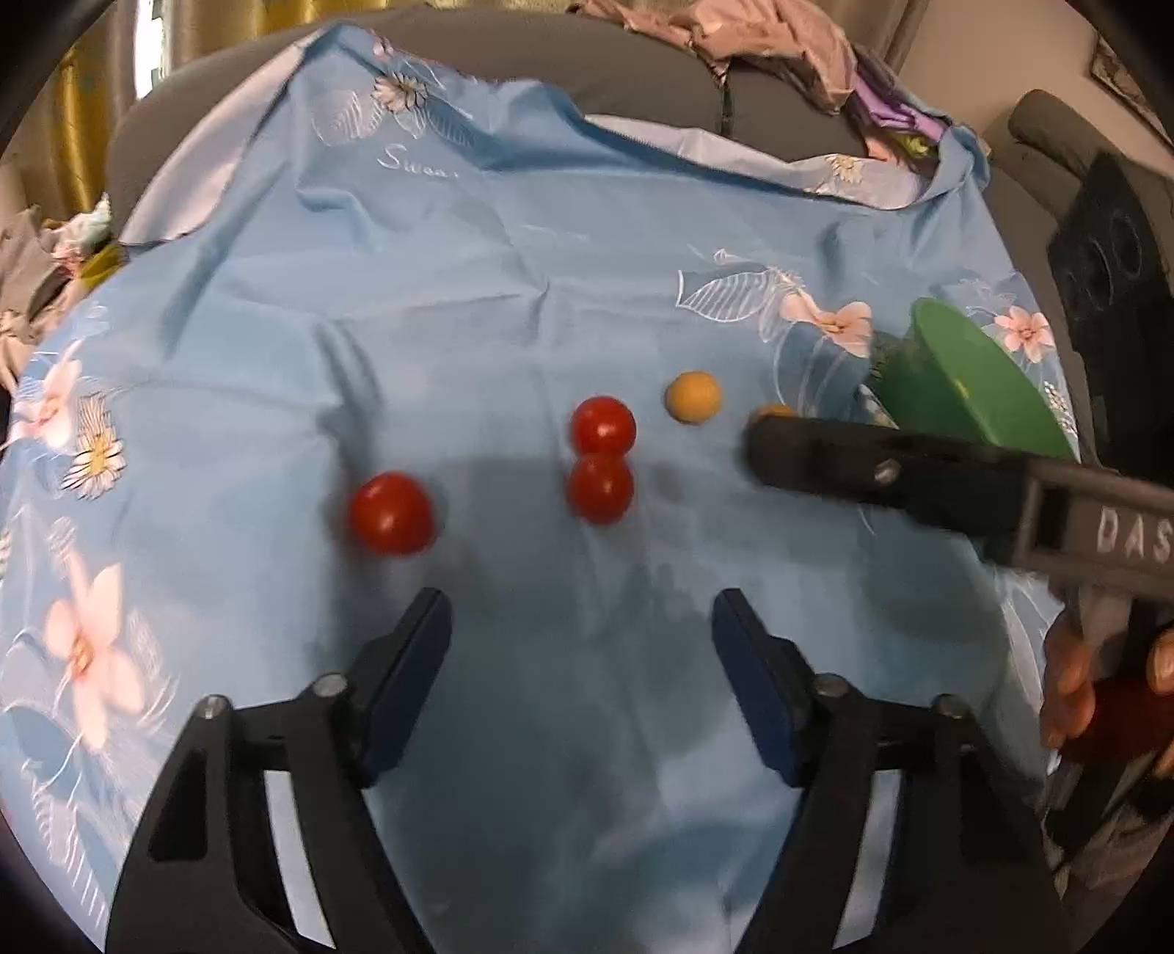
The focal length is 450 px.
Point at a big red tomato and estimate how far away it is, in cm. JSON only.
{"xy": [601, 422], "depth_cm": 18.6}
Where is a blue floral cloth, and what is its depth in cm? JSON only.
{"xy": [422, 260], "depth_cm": 21.9}
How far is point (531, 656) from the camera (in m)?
0.15
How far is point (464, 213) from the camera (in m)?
0.25
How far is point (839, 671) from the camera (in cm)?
16.3
